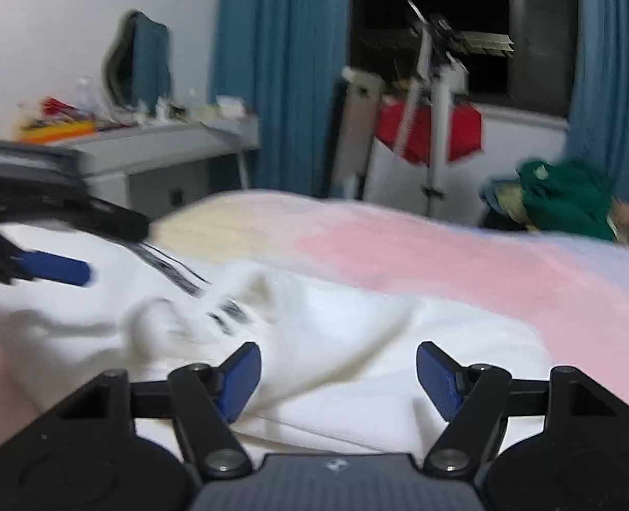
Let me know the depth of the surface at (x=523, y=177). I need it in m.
roughly 1.23 m
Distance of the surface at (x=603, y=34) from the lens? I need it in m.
roughly 1.01 m
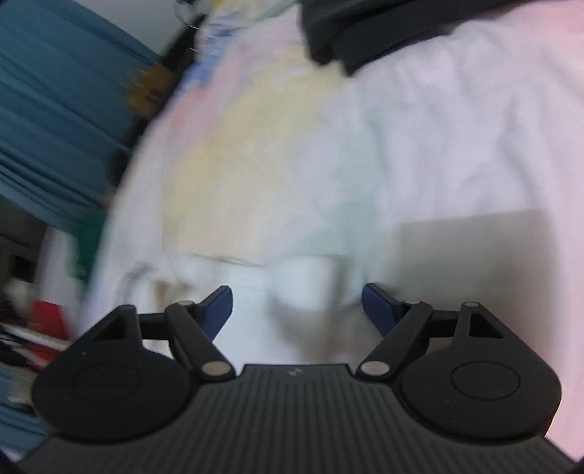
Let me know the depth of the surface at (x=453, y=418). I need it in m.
roughly 0.04 m
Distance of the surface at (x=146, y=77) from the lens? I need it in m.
roughly 1.06 m
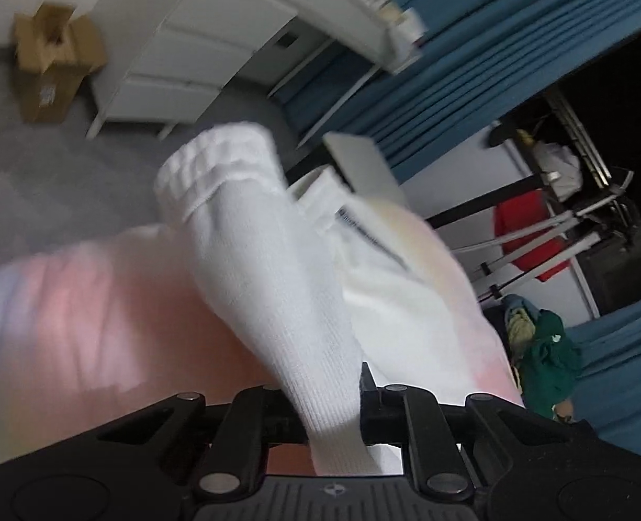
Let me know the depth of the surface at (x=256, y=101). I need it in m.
roughly 1.99 m
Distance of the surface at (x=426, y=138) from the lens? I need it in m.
roughly 1.85 m
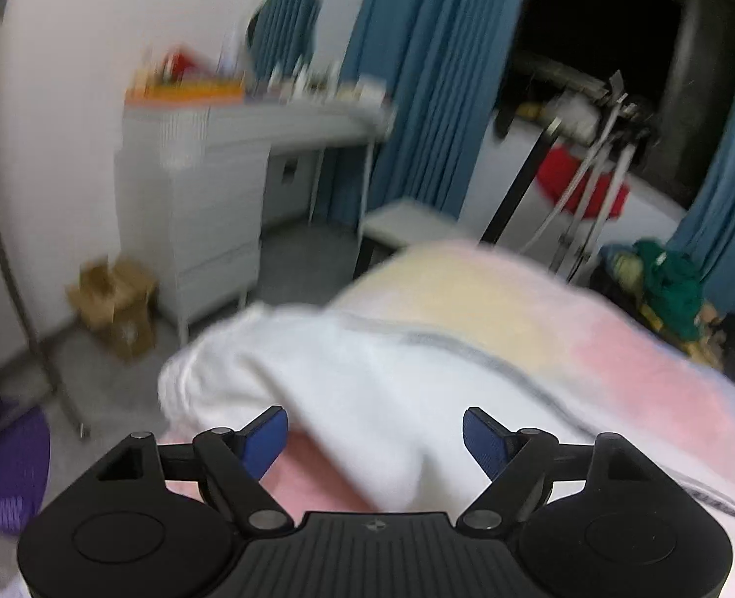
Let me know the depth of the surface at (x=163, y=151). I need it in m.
roughly 0.90 m
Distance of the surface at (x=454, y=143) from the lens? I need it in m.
roughly 1.76 m
